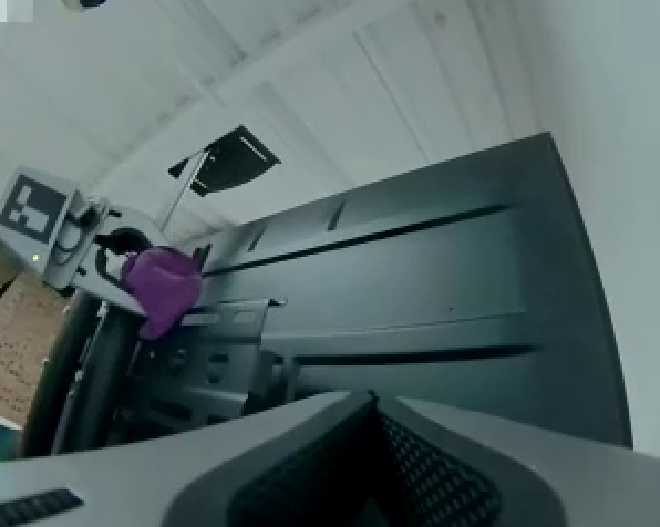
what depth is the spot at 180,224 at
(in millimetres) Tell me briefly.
Measured from the camera, the spot at 180,224 is 2996 millimetres away.
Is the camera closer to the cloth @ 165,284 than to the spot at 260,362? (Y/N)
N
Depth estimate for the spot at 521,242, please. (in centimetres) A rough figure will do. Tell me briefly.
The distance between the lens and the spot at 521,242 is 26 centimetres.
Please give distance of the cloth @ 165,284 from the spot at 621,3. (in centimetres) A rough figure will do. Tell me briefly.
The cloth @ 165,284 and the spot at 621,3 are 72 centimetres apart.
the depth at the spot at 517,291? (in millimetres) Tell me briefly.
The distance from the camera to the spot at 517,291 is 246 millimetres.
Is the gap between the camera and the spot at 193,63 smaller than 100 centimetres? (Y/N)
N
